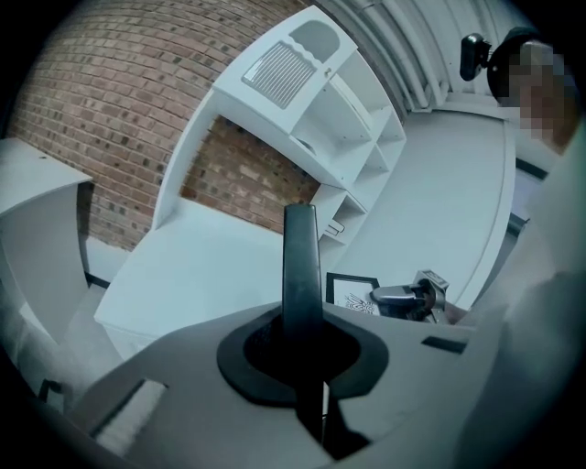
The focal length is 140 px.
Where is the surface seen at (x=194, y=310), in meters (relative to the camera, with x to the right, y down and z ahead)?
(-0.226, 0.176, 0.246)

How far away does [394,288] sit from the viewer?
0.213 meters

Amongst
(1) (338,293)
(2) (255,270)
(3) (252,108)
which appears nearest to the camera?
(1) (338,293)

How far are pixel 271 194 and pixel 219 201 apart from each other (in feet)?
1.021

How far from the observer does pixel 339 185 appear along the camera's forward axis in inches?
27.72

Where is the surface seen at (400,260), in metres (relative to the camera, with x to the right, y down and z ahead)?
(0.624, 0.165, 0.703)

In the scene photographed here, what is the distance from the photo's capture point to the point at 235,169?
26.73 inches

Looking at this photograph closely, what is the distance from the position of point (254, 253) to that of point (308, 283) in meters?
0.621

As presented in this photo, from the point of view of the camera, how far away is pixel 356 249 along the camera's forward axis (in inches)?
34.88

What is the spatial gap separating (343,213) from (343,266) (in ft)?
1.246

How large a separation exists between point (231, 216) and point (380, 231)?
916mm

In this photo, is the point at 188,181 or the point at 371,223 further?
the point at 371,223

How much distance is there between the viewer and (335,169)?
0.779 m

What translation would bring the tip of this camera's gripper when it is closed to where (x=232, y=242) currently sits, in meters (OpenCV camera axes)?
(-0.316, -0.008, 0.527)

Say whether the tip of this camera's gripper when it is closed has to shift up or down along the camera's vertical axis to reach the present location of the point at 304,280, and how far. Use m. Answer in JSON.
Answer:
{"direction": "up", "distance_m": 0.024}

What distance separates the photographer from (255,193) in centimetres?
78.8

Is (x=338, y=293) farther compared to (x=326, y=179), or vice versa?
(x=326, y=179)

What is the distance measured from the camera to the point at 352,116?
1.743 feet

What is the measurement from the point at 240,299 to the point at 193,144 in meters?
0.588

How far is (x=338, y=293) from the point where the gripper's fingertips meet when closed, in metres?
0.160

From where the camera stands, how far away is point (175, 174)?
0.377 metres

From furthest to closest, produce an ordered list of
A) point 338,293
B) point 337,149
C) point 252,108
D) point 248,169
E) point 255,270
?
1. point 337,149
2. point 248,169
3. point 255,270
4. point 252,108
5. point 338,293

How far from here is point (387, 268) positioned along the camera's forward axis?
73.8 cm

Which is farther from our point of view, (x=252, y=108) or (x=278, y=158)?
(x=278, y=158)

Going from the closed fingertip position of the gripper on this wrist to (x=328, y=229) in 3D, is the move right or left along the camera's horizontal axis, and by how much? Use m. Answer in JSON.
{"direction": "right", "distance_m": 0.192}

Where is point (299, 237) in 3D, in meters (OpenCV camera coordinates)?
(0.003, 0.003, 0.090)

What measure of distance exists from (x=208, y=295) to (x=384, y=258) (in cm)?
89.8
